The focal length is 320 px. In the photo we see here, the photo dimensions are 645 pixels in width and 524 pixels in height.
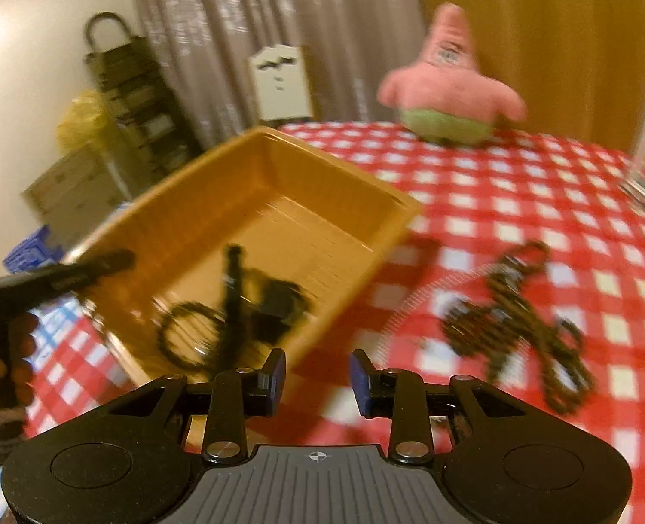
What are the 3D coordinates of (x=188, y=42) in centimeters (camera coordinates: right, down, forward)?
(-78.6, -132.3, 146.7)

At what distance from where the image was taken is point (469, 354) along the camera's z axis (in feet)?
0.68

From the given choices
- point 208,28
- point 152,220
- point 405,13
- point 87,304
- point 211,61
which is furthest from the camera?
point 211,61

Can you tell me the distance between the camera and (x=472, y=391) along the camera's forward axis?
0.08m

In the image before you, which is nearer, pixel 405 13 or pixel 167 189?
pixel 167 189

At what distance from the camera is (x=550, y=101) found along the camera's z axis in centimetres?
41.2

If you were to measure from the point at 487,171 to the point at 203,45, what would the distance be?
178.7 centimetres

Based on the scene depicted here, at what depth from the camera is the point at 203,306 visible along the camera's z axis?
26.6 cm

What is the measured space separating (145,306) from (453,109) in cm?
46.8

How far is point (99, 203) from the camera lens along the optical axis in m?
1.29

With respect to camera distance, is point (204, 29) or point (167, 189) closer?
point (167, 189)

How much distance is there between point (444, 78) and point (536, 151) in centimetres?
19.0

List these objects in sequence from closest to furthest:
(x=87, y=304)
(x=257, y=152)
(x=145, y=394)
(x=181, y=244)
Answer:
(x=145, y=394)
(x=87, y=304)
(x=181, y=244)
(x=257, y=152)

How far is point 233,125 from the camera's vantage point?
179.4cm

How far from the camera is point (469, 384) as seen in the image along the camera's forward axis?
80 mm

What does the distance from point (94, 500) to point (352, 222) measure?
312 millimetres

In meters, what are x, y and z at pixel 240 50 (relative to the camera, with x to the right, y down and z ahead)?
(-0.424, -1.130, 1.399)

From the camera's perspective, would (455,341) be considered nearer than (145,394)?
No

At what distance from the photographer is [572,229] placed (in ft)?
0.90

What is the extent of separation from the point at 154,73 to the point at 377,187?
2.23 meters

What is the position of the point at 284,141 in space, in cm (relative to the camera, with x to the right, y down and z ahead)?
(-4.0, -12.9, 32.5)

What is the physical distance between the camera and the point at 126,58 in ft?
4.92

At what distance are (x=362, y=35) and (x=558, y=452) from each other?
153.9 centimetres
